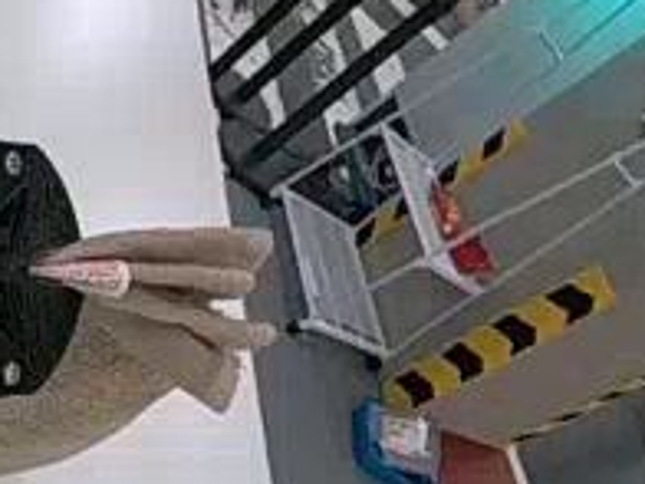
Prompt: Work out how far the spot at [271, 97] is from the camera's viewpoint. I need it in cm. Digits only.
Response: 295.4

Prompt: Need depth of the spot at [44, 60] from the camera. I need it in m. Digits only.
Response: 0.559

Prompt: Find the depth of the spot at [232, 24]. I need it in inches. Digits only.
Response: 121.0

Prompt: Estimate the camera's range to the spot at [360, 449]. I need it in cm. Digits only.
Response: 204.2

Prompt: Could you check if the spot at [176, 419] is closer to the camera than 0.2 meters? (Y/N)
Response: N

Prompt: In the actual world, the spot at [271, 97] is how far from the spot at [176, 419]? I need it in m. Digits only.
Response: 2.604

